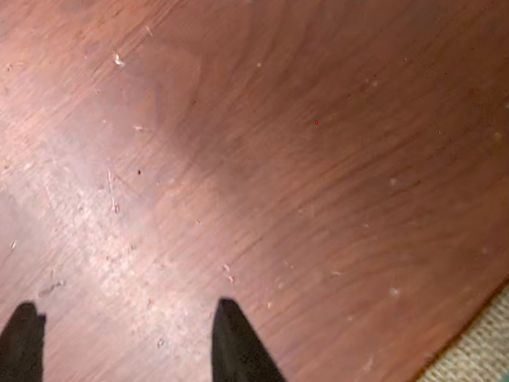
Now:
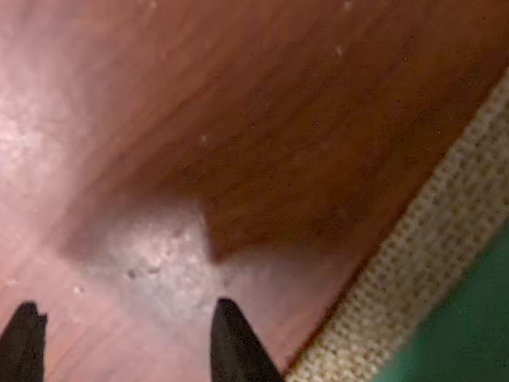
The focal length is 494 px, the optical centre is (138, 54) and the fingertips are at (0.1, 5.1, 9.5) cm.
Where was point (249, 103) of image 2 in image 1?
[429, 161]
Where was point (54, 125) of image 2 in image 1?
[287, 155]
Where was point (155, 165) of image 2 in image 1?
[354, 195]
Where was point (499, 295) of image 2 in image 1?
out of view
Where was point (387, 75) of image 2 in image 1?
out of view
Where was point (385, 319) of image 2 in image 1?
out of view
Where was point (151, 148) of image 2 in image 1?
[353, 182]
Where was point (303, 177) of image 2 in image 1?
[460, 220]
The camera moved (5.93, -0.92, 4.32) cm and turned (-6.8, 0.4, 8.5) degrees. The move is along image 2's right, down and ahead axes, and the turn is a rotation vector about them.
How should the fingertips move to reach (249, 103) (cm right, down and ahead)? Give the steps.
Same point in image 1: (429, 161)
Lens distortion: small
Without the rotation = (429, 161) rotated by (6.8, -0.4, -8.5) degrees = (429, 58)
Shift in x = 429 - 249 = 180 px
Pixels from centre = 429 - 138 = 291 px
Depth = (focal length * move right - pixels from centre * move ahead) / shift = (494 * 5.93 - 291 * 4.32) / 180 = (2929.42 - 1257.12) / 180 = 1672.3 / 180 = 9.3 cm
Right of the camera = (x - centre x) * depth / focal length = (249 - 138) * 9.3 / 494 = 2.1 cm
Down from the camera = (y - centre y) * depth / focal length = (103 - 54) * 9.3 / 494 = 0.9 cm
Offset = (right, down, depth) - fingertips = (2.1, 0.9, 9.3) - (0.1, 5.1, 9.5) = (2.0, -4.2, -0.2) cm
Between the fingers? no
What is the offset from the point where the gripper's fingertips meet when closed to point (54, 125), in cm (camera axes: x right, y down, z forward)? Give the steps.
Same point in image 1: (287, 155)
Lens distortion: small
Without the rotation = (287, 155) rotated by (6.8, -0.4, -8.5) degrees = (290, 73)
Shift in x = 290 - 54 = 236 px
Pixels from centre = 290 - 138 = 152 px
Depth = (focal length * move right - pixels from centre * move ahead) / shift = (494 * 5.93 - 152 * 4.32) / 236 = (2929.42 - 656.64) / 236 = 2272.78 / 236 = 9.6 cm
Right of the camera = (x - centre x) * depth / focal length = (54 - 138) * 9.6 / 494 = -1.6 cm
Down from the camera = (y - centre y) * depth / focal length = (125 - 54) * 9.6 / 494 = 1.4 cm
Offset = (right, down, depth) - fingertips = (-1.6, 1.4, 9.6) - (0.1, 5.1, 9.5) = (-1.7, -3.7, 0.1) cm
Between the fingers? no
